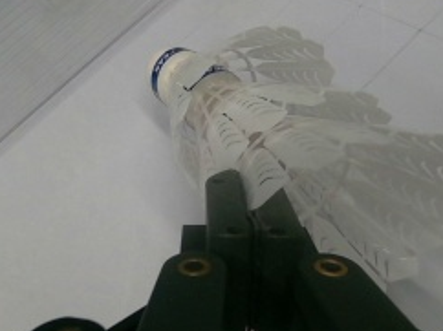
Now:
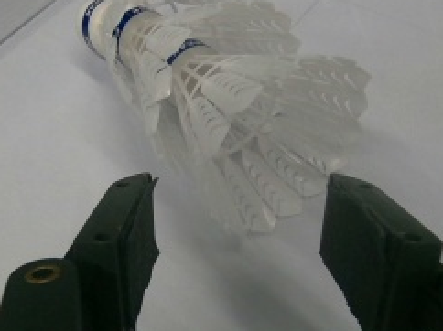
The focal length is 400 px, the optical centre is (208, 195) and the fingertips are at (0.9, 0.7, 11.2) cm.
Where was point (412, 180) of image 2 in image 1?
out of view
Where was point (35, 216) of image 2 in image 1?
[94, 269]
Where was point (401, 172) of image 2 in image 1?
out of view
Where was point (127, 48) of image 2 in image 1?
[195, 104]
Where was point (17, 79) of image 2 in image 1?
[86, 117]
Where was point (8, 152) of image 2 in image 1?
[74, 196]
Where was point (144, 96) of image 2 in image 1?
[207, 163]
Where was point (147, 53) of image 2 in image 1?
[223, 119]
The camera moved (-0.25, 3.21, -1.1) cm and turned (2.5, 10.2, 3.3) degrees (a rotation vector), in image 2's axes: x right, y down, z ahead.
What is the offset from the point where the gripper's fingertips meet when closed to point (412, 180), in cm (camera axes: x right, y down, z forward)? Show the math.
Match in image 1: out of view, so can't triangulate
Depth: about 14.1 cm
Right of the camera = (x - centre x) * depth / focal length = (412 - 208) * 14.1 / 400 = 7.2 cm
Down from the camera = (y - centre y) * depth / focal length = (180 - 195) * 14.1 / 400 = -0.5 cm
Offset = (right, down, depth) - fingertips = (7.2, -0.5, 14.1) - (0.9, 0.7, 11.2) = (6.3, -1.2, 2.9) cm
Would closing now pinch that exact spot? no
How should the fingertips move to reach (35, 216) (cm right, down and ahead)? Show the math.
Match in image 1: (94, 269)
Lens distortion: small
Corrected for the turn = (94, 269) rotated by (-2.5, -10.2, -3.3) degrees = (16, 302)
Shift in y = 302 - 216 = 86 px
Pixels from centre = 302 - 195 = 107 px
Depth = (focal length * move down - pixels from centre * move ahead) / shift = (400 * 3.21 - 107 * (-1.1)) / 86 = (1284 - (-117.7)) / 86 = 1401.7 / 86 = 16.3 cm
Right of the camera = (x - centre x) * depth / focal length = (35 - 208) * 16.3 / 400 = -7.0 cm
Down from the camera = (y - centre y) * depth / focal length = (216 - 195) * 16.3 / 400 = 0.9 cm
Offset = (right, down, depth) - fingertips = (-7.0, 0.9, 16.3) - (0.9, 0.7, 11.2) = (-7.9, 0.2, 5.1) cm
Would closing now pinch that exact spot? no
